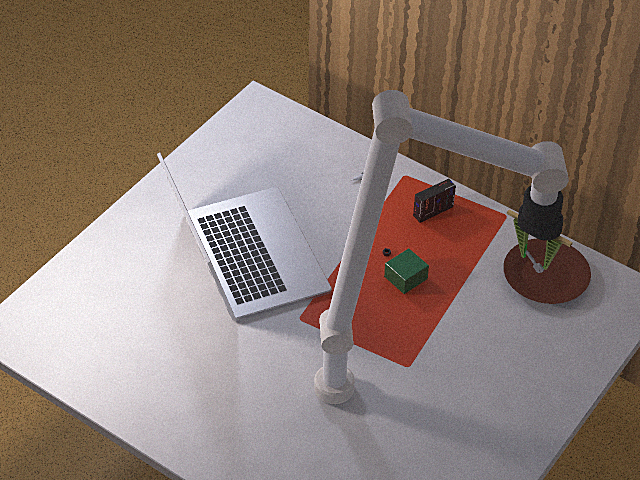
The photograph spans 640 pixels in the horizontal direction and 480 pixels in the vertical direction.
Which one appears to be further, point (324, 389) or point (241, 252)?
point (241, 252)

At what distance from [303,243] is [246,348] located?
0.995 feet

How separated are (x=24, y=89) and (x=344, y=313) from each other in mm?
2125

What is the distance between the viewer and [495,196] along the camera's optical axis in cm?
371.3

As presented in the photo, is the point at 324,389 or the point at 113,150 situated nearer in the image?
the point at 324,389

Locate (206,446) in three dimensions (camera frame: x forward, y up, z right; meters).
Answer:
(2.879, -0.400, -0.220)

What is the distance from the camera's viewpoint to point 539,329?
10.129 feet

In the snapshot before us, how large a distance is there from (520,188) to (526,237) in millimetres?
965

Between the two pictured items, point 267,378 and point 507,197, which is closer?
point 267,378

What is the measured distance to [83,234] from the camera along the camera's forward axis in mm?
3249

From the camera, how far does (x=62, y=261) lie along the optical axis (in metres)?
3.195

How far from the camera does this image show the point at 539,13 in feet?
10.675

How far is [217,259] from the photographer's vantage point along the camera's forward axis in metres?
3.187

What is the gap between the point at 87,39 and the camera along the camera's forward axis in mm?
4731

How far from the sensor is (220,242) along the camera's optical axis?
3.221 meters

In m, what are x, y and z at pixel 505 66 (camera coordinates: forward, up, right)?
(3.415, 0.398, 0.426)

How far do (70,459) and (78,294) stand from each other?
0.685 m
